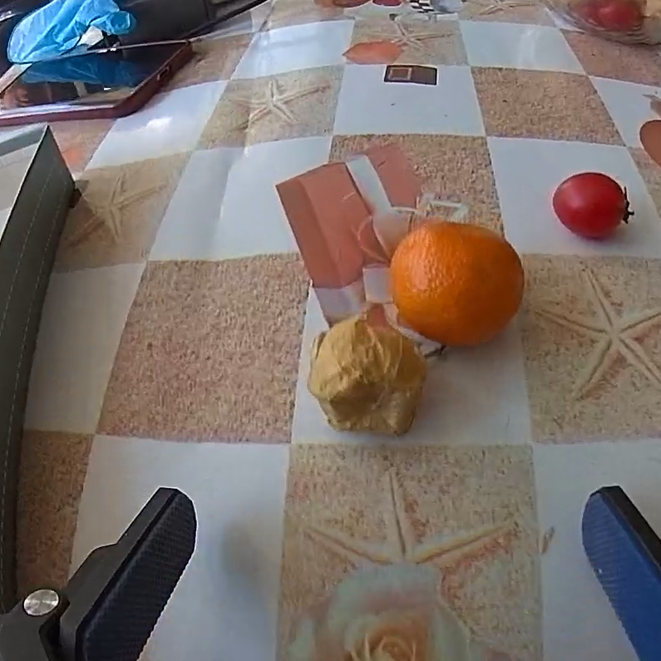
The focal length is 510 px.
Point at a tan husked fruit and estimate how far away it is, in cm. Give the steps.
Location: (366, 375)
Edges: (309, 367), (424, 382)
Span in pixels = sqrt((424 - 309)**2 + (382 - 367)**2) = 116 px
Actual span ~ 2.8 cm
Depth = focal length * actual span / span in pixels = 510 * 2.8 / 116 = 12.3 cm
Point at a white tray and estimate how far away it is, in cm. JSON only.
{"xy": [10, 318], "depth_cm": 13.8}
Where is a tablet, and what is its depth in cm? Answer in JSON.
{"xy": [98, 81], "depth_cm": 24.4}
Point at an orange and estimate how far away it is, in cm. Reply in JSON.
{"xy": [456, 283], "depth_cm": 12.4}
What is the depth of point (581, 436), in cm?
13.1
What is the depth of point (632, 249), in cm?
16.4
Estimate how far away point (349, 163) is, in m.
0.190
